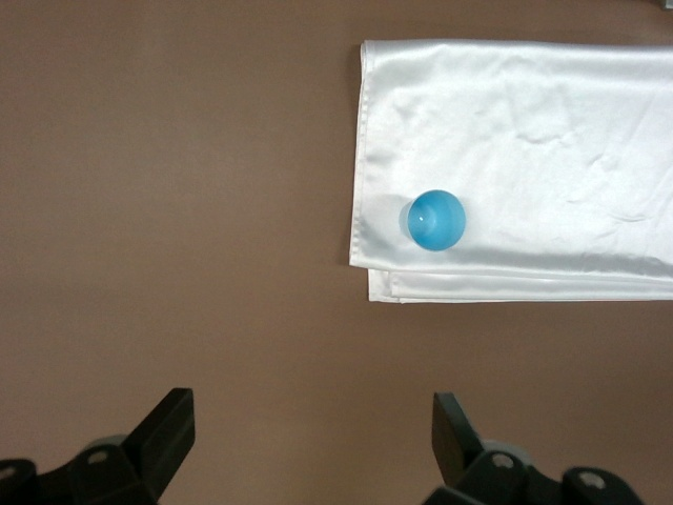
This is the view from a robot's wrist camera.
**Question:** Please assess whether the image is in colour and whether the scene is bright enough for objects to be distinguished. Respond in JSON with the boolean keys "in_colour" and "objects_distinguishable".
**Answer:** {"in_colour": true, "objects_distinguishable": true}

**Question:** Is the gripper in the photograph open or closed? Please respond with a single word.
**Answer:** Open

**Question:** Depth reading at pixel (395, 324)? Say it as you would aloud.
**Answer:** Twenty-four inches

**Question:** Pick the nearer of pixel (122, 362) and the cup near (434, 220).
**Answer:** The cup near (434, 220)

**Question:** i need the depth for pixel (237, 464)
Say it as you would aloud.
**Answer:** Twenty-four inches

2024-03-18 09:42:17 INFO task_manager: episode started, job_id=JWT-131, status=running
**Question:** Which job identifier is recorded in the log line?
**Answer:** The identifier is JWT-131.

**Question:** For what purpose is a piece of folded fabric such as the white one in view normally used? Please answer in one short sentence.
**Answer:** Such a cloth is normally used for covering or wiping surfaces.

